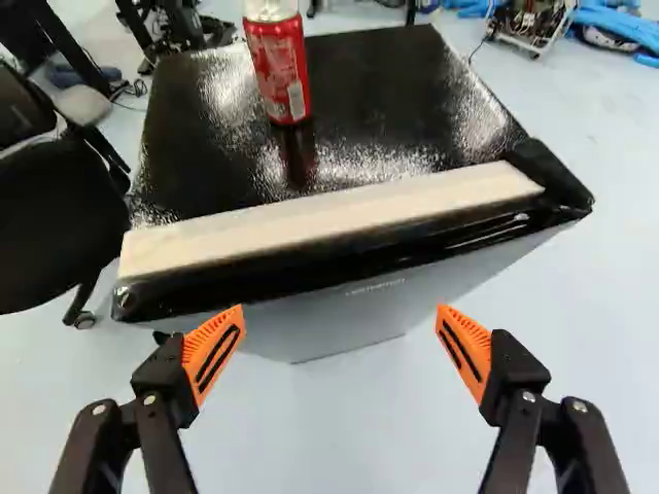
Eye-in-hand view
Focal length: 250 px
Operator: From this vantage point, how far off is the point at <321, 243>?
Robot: 23.4cm.
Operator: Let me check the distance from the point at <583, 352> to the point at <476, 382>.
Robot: 124.4cm.
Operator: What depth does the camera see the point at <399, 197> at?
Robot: 25.7cm.
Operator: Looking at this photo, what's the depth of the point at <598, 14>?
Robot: 191.7cm.
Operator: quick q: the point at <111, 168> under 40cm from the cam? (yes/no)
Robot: No.
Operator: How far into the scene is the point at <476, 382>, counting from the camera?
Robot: 12.7cm.
